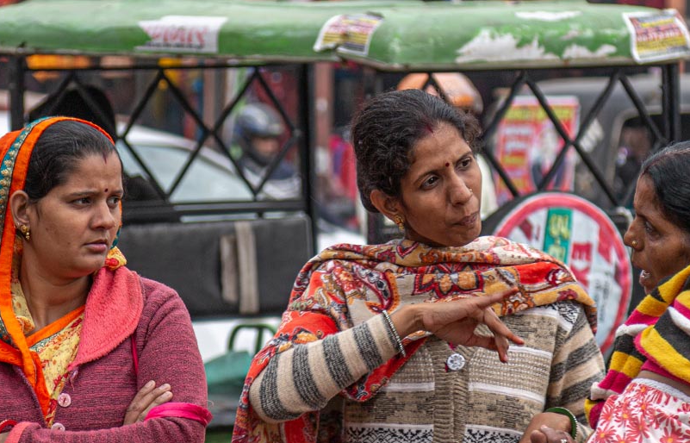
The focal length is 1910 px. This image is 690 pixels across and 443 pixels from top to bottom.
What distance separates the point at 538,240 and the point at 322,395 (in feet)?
11.3

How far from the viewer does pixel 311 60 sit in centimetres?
636

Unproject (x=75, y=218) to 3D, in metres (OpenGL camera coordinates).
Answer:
(-0.46, 0.00, -3.28)

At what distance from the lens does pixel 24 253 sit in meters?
3.37

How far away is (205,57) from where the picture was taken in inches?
260

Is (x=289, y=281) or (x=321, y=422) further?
(x=289, y=281)

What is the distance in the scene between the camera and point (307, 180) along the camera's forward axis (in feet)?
25.1

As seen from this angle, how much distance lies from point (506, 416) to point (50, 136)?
919 mm

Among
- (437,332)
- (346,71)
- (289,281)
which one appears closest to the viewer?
(437,332)

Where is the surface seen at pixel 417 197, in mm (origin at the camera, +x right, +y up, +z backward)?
(120, 39, -3176)

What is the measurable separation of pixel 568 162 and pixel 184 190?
169 inches

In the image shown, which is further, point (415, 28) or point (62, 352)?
point (415, 28)

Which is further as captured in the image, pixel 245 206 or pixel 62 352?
pixel 245 206

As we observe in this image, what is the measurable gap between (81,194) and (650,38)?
3248 millimetres

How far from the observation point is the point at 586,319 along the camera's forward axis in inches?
132

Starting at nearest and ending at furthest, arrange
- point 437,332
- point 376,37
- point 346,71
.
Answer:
1. point 437,332
2. point 376,37
3. point 346,71

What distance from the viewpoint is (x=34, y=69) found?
7.50 metres

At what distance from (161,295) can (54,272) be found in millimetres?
208

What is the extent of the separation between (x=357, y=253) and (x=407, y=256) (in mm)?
97

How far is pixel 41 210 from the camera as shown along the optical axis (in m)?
3.30

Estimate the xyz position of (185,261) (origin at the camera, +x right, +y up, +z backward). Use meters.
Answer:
(-0.59, -0.15, -7.09)

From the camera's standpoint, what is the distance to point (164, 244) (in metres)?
7.04

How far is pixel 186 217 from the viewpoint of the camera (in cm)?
801
